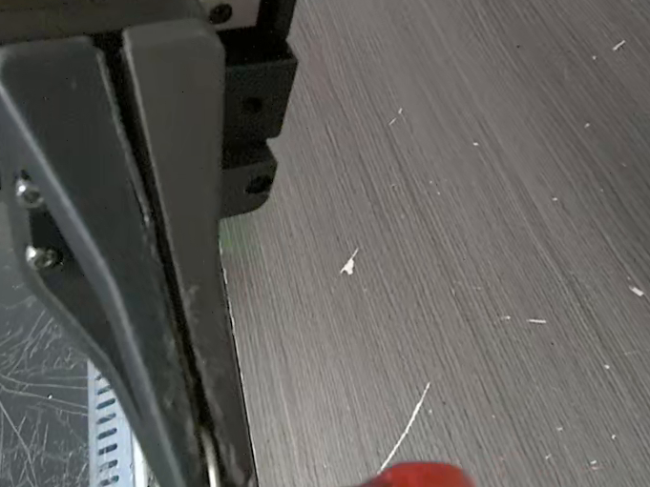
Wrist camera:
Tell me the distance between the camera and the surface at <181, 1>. 130 millimeters
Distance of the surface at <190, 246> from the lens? 112 millimeters
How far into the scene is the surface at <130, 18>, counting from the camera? 122 millimeters
